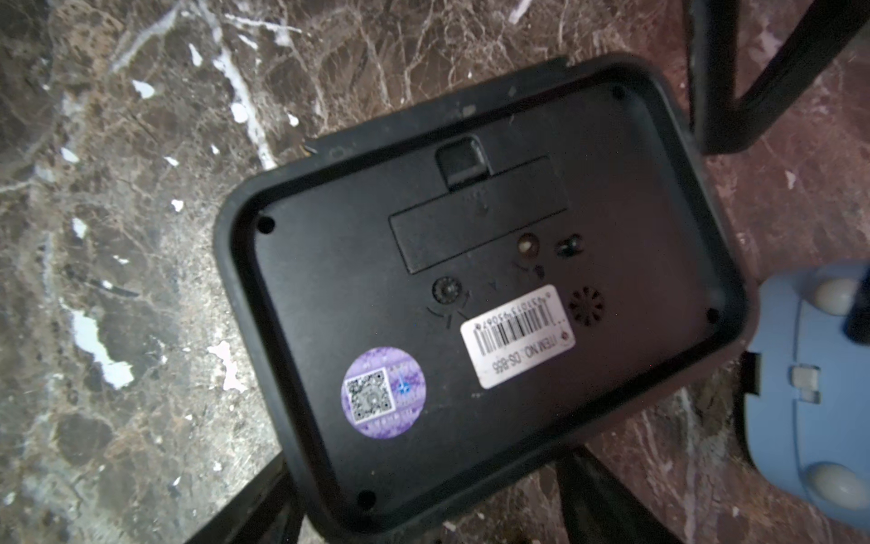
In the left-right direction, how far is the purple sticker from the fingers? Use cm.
1.3 centimeters to the left
